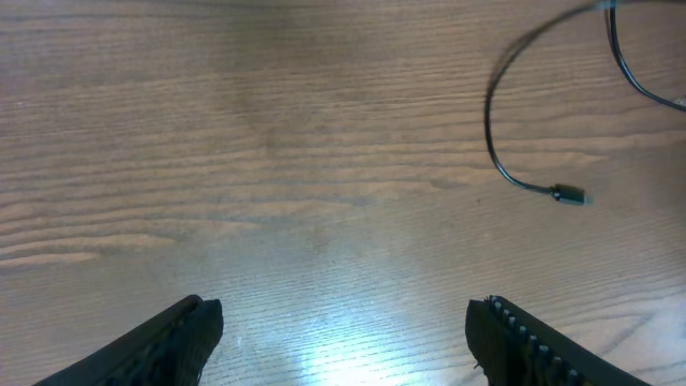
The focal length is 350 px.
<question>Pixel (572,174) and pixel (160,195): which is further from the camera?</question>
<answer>pixel (572,174)</answer>
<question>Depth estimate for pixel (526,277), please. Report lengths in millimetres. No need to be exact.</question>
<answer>Approximately 361 millimeters.</answer>
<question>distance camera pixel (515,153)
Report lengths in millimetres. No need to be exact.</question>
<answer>The depth is 359 millimeters.</answer>
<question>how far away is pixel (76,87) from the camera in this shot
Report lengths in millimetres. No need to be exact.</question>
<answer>It's 290 millimeters away.</answer>
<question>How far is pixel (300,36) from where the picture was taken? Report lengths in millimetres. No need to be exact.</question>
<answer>The depth is 322 millimeters.</answer>
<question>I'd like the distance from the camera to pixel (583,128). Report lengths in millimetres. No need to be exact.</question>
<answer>Pixel (583,128) sits about 374 millimeters away.</answer>
